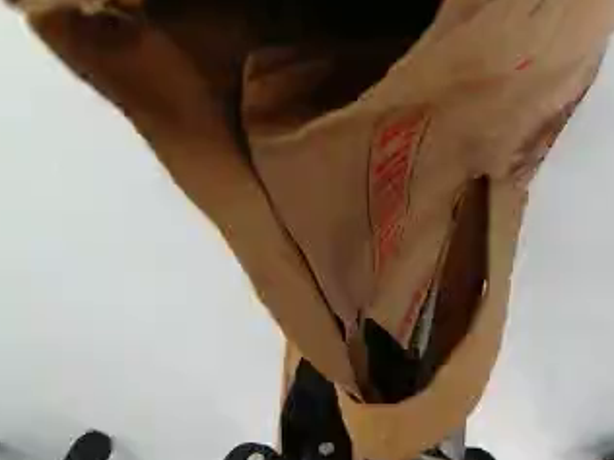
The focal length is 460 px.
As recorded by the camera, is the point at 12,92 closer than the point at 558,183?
No

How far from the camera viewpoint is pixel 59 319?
72.7 centimetres

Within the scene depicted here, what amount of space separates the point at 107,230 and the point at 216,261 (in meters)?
0.13

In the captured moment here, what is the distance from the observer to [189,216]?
528 millimetres

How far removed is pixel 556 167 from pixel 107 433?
95.3 cm

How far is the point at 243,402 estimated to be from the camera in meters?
0.74

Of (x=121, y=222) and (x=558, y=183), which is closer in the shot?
(x=558, y=183)

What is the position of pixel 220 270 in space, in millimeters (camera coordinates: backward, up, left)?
(-568, -49, 102)

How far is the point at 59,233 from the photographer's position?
60.4cm

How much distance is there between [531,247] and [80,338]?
2.181ft

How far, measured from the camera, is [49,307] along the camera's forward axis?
2.342 feet

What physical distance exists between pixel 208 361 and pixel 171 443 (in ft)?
1.06

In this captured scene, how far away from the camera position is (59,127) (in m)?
0.50

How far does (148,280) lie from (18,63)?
271 millimetres

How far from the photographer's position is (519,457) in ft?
2.07

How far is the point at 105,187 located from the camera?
53.5 centimetres

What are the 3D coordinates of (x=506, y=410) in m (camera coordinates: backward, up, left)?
(-0.579, -0.239, -0.263)

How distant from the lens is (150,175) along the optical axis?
0.51 m

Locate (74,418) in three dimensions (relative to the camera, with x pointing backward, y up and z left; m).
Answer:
(-0.949, -0.373, 0.456)

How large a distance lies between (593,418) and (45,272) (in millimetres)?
745
